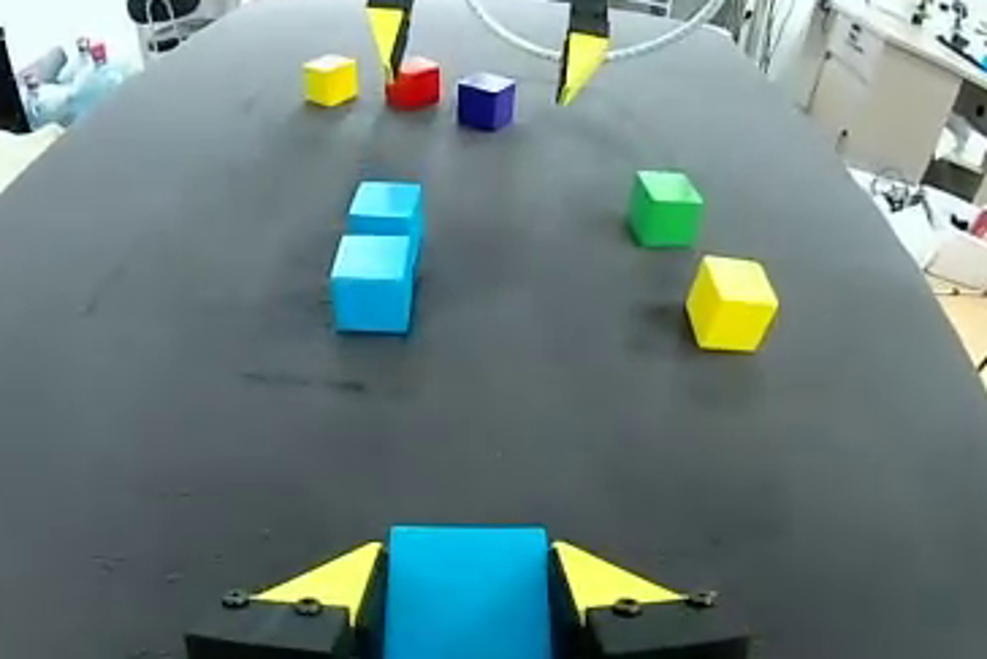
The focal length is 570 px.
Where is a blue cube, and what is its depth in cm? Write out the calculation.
Location: (375, 267)
Edge pixels: (372, 234), (372, 332)
Size in the image = 332 - 234 = 98 px
Real size ~ 4.1 cm
Distance = focal length * real size / size in the image = 570 * 4.1 / 98 = 23.8 cm
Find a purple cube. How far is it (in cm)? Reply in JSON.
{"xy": [484, 93], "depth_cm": 36.2}
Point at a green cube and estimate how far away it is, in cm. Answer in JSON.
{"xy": [665, 215], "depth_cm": 28.0}
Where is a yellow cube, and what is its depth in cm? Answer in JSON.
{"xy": [730, 302], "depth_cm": 22.3}
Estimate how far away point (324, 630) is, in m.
0.070
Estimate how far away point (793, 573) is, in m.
0.167
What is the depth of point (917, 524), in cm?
17.7
